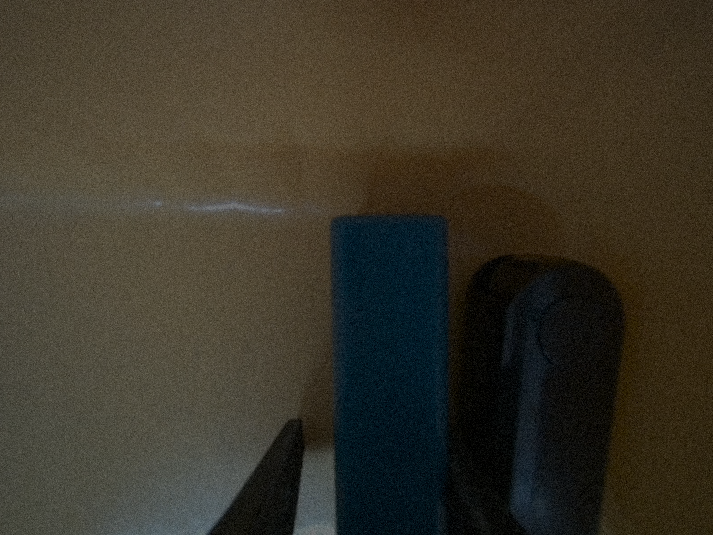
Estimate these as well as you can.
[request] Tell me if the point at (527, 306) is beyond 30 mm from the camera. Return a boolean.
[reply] True
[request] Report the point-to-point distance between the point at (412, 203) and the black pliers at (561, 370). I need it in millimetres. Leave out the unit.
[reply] 58
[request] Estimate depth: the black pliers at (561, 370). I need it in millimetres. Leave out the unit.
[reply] 69
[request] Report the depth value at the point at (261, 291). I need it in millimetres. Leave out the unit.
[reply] 96
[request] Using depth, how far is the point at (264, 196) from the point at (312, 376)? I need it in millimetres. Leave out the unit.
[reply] 55
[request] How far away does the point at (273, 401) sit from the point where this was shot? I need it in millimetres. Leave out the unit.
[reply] 99
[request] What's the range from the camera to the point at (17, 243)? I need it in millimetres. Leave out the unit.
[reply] 89
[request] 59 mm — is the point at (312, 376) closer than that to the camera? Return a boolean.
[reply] False
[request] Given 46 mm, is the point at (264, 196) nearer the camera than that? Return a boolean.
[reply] False
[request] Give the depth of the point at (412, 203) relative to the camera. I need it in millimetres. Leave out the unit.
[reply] 94
